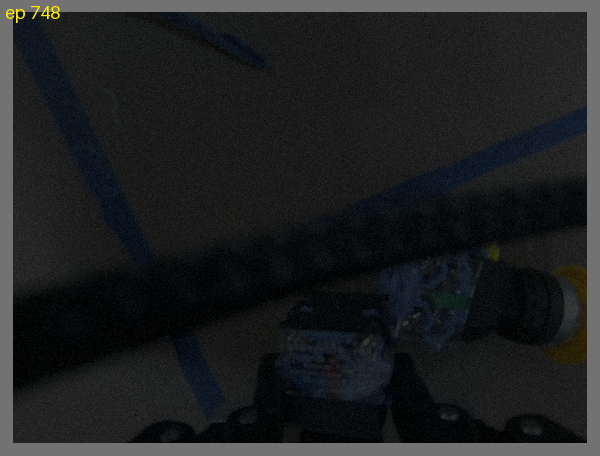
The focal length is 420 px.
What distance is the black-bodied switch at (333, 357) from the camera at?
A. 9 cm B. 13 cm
B. 13 cm

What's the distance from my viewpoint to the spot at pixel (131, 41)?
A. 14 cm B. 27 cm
A. 14 cm

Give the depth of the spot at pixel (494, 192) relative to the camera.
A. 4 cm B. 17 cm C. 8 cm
B. 17 cm

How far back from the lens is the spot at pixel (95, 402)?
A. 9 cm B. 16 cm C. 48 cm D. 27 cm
B. 16 cm

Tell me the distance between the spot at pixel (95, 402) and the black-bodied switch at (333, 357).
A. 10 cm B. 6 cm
A. 10 cm

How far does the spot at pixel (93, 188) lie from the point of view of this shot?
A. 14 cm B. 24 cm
A. 14 cm

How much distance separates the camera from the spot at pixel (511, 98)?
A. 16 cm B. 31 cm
A. 16 cm

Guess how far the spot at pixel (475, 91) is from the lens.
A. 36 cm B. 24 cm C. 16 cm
C. 16 cm

